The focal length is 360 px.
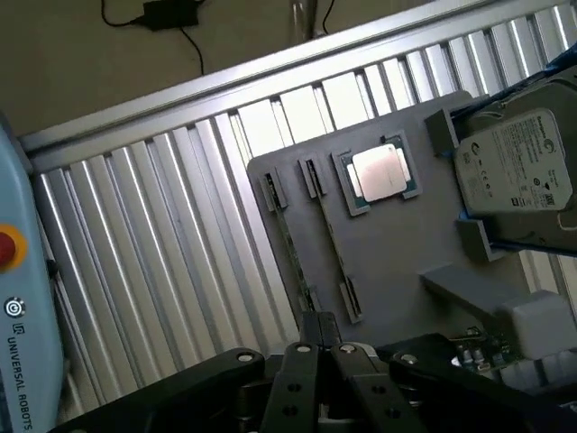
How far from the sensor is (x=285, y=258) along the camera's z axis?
1.049 ft

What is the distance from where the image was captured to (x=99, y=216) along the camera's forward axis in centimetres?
32.2

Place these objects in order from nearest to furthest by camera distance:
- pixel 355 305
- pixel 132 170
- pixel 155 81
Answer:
pixel 355 305
pixel 132 170
pixel 155 81

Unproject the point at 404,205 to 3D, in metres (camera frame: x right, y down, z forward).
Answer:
(0.102, -0.014, 0.312)

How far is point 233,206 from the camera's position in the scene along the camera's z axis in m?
0.321

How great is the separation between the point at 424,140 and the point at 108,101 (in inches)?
45.70

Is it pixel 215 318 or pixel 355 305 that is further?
pixel 215 318

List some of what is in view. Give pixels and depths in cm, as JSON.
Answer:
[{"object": "ram", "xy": [288, 246], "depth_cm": 31.5}, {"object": "silver hard drive", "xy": [514, 166], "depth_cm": 22.8}, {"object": "processor chip", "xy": [379, 174], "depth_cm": 29.8}, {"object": "grey holder tray", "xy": [388, 244], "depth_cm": 31.3}]

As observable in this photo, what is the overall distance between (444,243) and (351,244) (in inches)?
3.27

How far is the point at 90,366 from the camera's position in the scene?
1.074 ft

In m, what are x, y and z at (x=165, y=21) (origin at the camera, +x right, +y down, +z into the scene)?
(-0.398, -0.650, 1.144)

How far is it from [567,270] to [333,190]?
0.229 meters

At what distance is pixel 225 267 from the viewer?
0.323 meters

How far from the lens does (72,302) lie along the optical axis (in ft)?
1.068

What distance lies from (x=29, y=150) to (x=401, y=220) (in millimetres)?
339

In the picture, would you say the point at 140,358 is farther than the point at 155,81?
No

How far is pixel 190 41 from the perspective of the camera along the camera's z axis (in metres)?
1.152

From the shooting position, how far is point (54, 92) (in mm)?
1168
